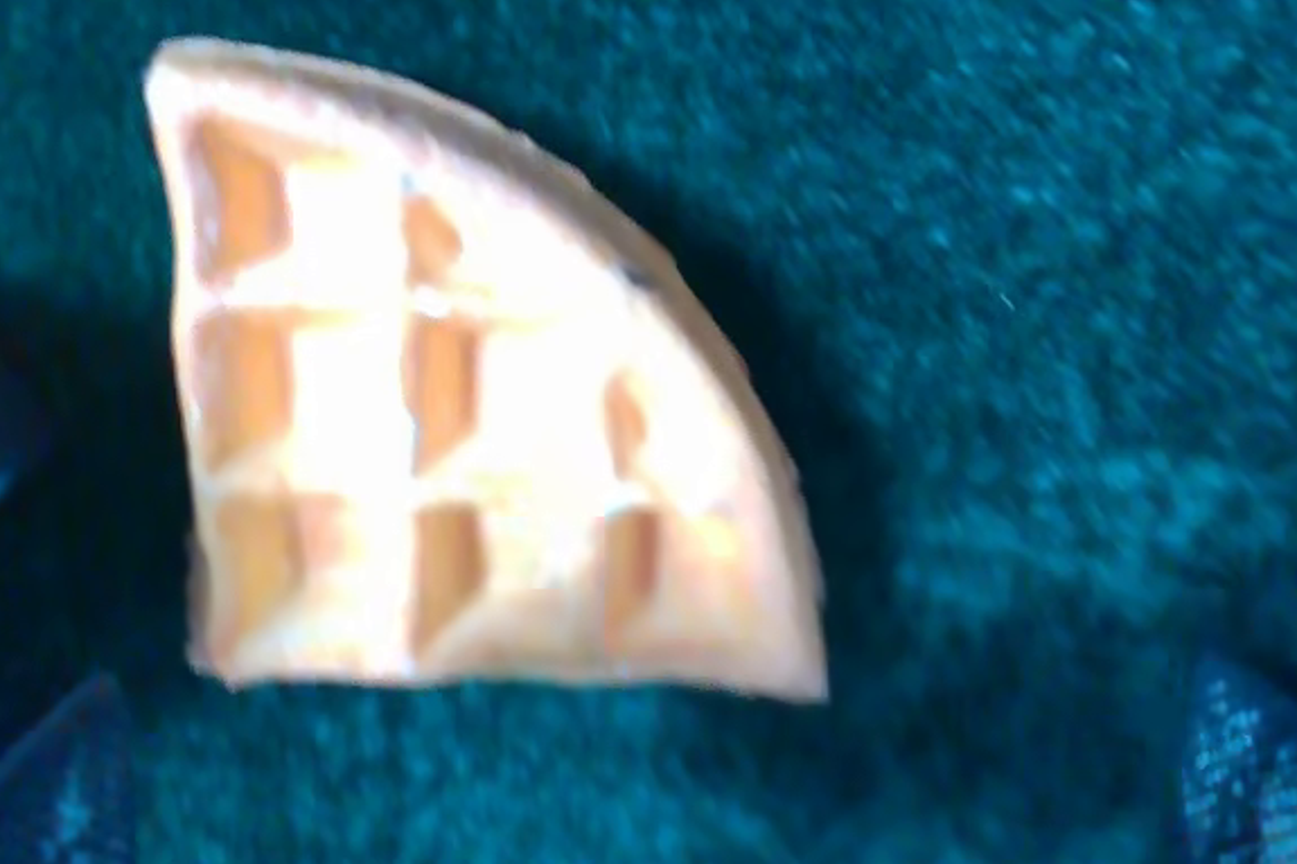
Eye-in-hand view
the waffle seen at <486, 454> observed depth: 0.162 meters
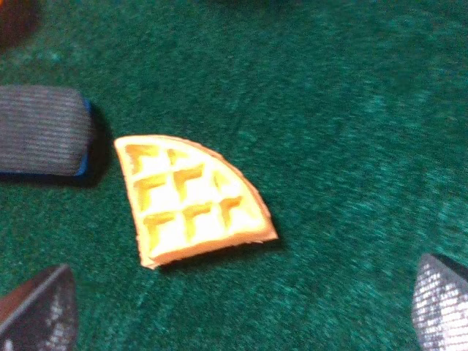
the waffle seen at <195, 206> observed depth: 0.266 meters
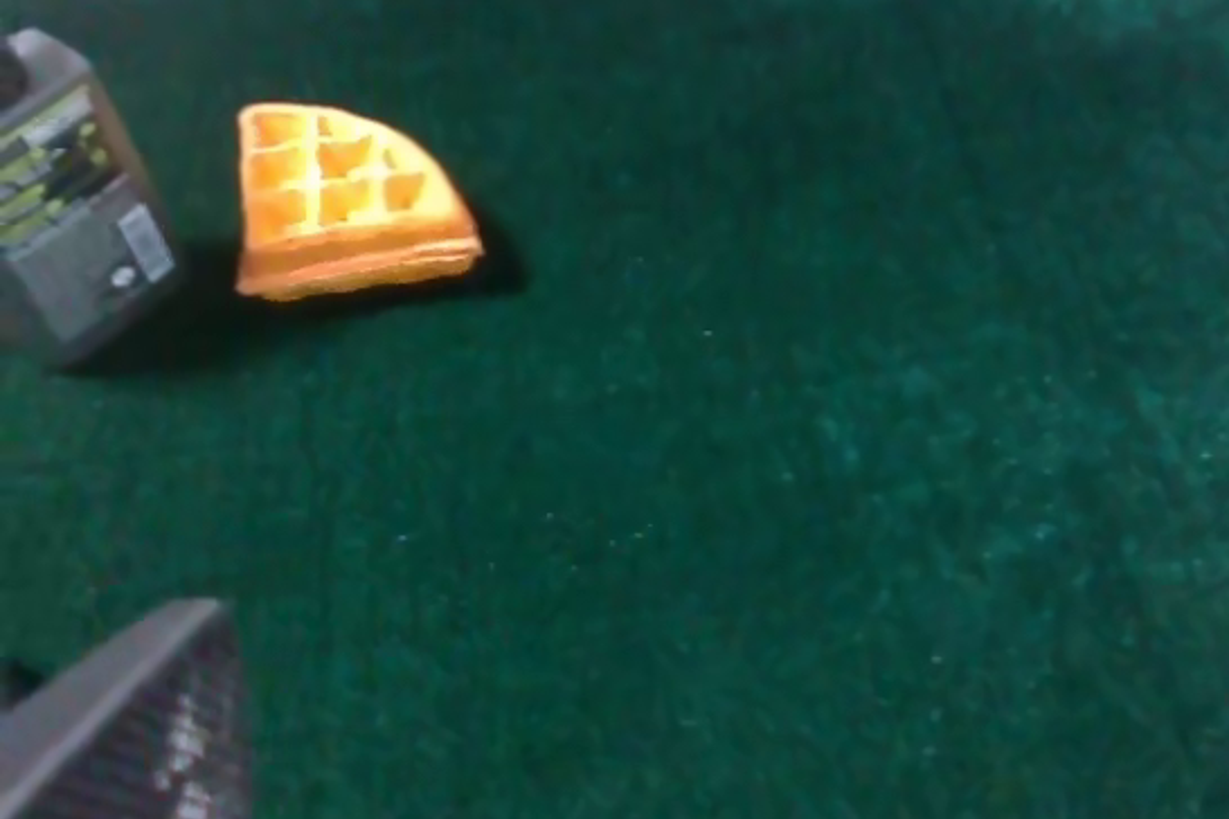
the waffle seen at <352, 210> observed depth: 0.491 meters
